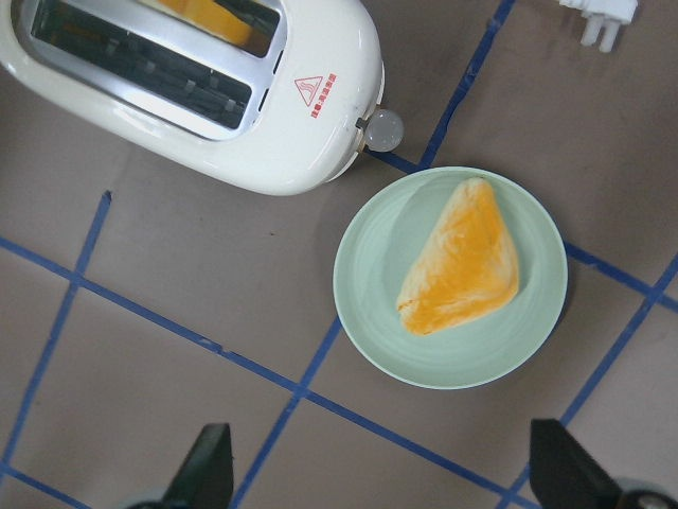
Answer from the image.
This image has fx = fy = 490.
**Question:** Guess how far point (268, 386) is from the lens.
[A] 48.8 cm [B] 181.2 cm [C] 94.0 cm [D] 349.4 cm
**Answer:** [A] 48.8 cm

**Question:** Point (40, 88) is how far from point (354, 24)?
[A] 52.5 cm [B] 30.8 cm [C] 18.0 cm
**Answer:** [C] 18.0 cm

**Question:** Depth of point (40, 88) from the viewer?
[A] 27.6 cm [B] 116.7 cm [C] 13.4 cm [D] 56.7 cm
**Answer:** [A] 27.6 cm

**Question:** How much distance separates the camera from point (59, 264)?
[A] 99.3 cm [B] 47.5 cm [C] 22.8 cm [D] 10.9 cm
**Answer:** [B] 47.5 cm

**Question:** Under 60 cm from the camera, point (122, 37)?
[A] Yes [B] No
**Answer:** [A] Yes

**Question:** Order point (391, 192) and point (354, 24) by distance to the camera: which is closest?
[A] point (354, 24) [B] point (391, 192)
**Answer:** [A] point (354, 24)

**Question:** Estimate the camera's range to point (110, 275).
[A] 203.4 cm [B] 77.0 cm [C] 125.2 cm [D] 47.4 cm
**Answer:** [D] 47.4 cm

